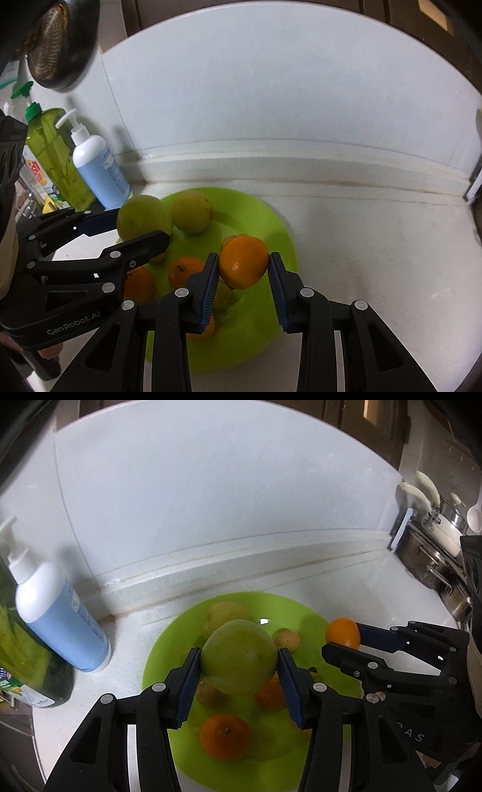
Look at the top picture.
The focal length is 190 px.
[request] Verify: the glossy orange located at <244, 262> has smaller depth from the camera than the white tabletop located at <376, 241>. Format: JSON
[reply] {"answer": true}
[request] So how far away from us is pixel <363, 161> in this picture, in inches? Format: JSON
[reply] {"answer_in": 8.7}
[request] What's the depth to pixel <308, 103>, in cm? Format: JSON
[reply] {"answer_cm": 18.9}
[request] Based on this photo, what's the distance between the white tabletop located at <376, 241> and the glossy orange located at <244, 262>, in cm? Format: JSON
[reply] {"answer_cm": 18.6}
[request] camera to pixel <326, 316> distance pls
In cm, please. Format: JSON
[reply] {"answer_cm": 6.0}
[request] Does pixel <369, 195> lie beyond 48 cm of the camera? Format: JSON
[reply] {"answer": false}
